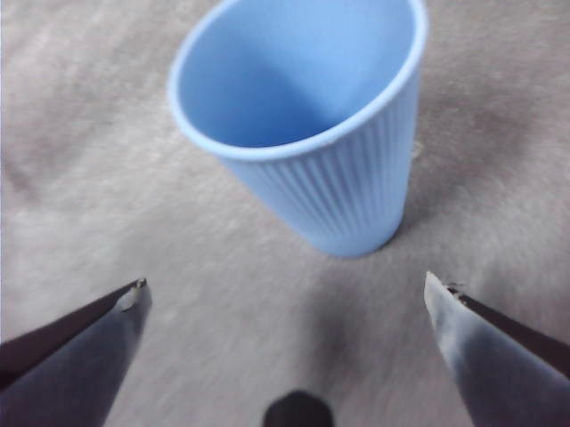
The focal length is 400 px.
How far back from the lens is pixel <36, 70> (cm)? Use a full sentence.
Pixel <36, 70> sits 38.4 cm from the camera.
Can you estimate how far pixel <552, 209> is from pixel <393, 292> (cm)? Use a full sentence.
In the real scene, pixel <393, 292> and pixel <552, 209> are separated by 8.1 cm, point to point.
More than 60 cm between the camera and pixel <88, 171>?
no
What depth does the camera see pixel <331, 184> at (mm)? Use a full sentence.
From the viewpoint of this photo, pixel <331, 184> is 125 mm away.
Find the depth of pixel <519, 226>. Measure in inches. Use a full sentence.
Looking through the camera, pixel <519, 226> is about 7.2 in away.
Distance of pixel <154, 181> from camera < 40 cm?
yes
